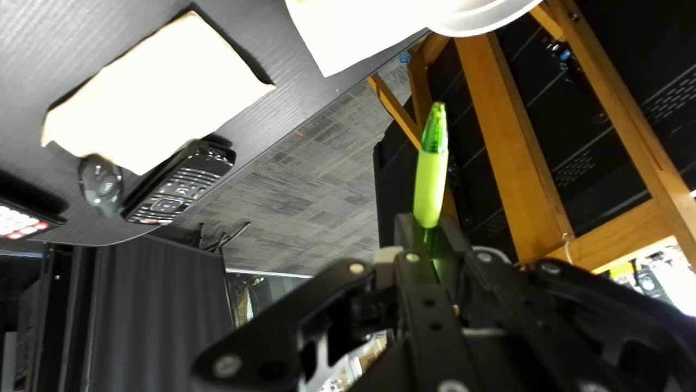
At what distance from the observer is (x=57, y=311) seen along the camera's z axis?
1660 millimetres

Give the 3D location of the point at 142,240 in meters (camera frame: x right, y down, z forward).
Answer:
(-1.037, 0.213, 1.981)

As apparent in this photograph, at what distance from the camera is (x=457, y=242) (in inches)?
5.54

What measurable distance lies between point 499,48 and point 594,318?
1.030 metres

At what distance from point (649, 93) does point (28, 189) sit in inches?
33.49

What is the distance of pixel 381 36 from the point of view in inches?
13.37

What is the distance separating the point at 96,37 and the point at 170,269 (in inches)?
78.79

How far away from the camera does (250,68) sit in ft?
1.092

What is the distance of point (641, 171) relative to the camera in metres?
0.620

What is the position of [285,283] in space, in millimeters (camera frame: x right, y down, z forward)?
(-568, 743, 3456)

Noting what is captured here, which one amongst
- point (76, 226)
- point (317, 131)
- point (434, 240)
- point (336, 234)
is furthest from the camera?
point (336, 234)

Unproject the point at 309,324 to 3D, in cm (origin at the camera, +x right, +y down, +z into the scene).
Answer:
(-1.0, 3.1, 9.7)

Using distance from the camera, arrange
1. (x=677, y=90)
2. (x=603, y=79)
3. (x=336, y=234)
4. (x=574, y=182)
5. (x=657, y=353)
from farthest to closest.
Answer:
1. (x=336, y=234)
2. (x=574, y=182)
3. (x=603, y=79)
4. (x=677, y=90)
5. (x=657, y=353)

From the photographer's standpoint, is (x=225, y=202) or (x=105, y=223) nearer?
(x=105, y=223)

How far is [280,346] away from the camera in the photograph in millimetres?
90

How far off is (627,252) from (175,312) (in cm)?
191.4

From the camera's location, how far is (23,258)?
204.3 cm

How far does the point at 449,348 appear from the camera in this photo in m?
0.081

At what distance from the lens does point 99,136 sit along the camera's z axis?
339mm

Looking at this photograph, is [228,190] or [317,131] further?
[228,190]

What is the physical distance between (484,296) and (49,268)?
2.102m

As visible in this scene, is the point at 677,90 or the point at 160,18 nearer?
the point at 160,18

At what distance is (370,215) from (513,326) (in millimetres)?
2818
